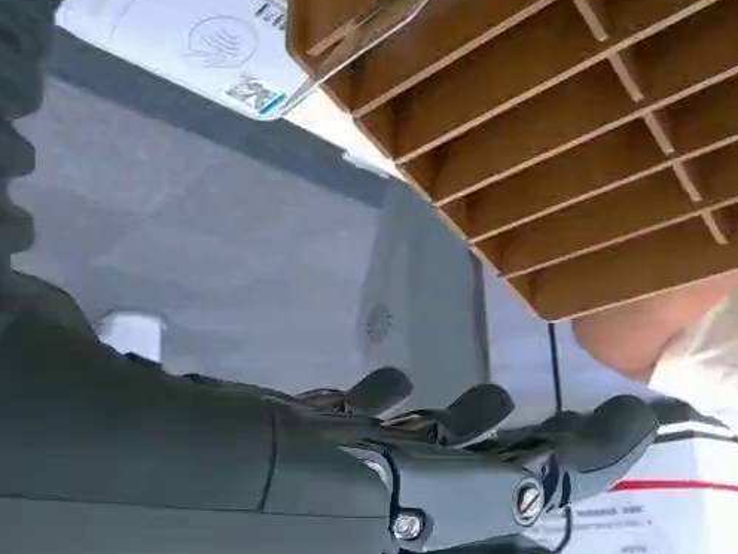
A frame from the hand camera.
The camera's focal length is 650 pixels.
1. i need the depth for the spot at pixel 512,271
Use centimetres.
31.5 cm
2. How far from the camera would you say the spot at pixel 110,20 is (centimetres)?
29.6 cm
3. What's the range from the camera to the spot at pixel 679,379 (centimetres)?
55.8 cm
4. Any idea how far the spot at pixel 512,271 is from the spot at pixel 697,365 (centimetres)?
33.5 cm
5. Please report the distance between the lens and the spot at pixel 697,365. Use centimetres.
54.8 cm
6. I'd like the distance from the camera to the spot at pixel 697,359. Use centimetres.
54.7 cm
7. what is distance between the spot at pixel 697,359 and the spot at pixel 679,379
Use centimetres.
2.5 cm
